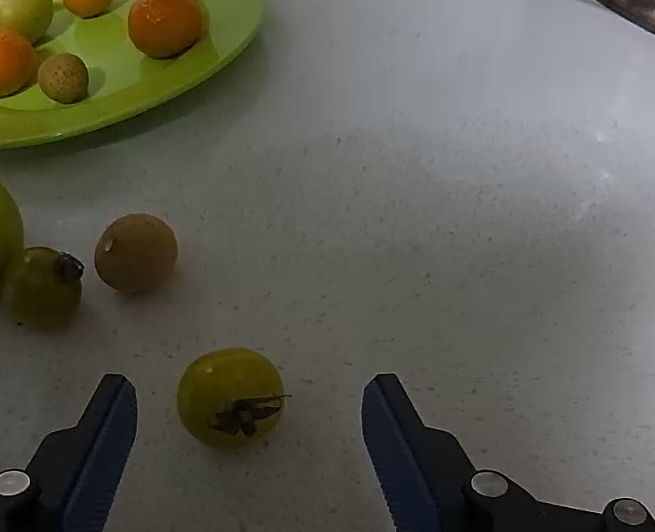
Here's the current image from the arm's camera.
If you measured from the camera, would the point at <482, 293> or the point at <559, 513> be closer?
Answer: point at <559, 513>
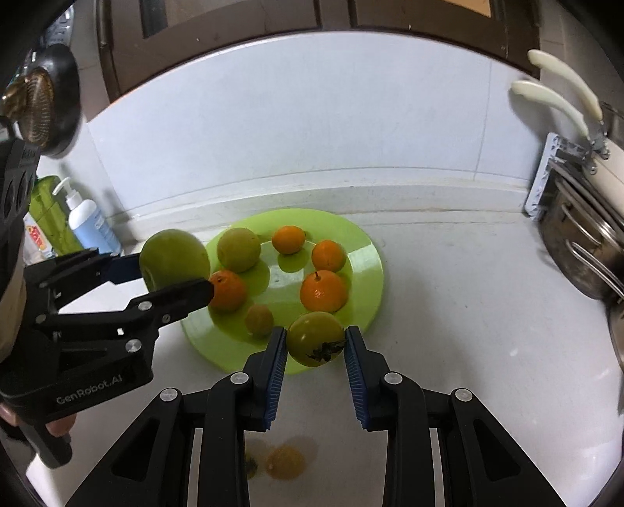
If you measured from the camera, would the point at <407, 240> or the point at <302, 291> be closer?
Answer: point at <302, 291>
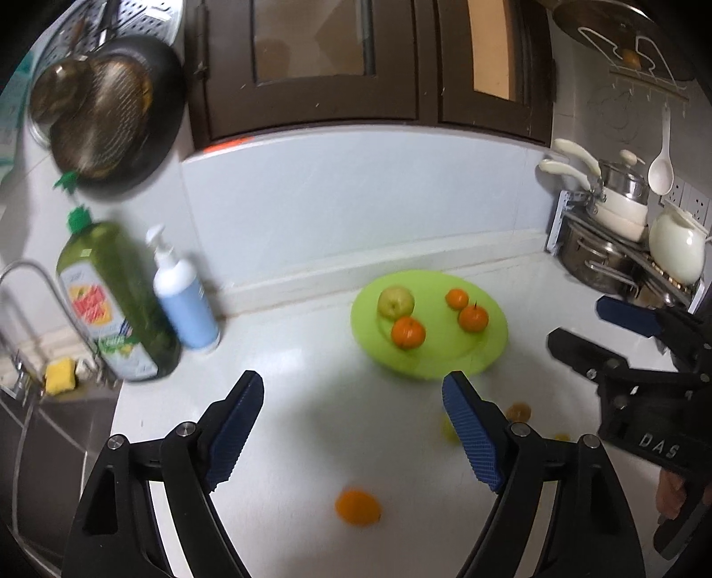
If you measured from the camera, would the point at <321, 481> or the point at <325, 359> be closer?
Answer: point at <321, 481>
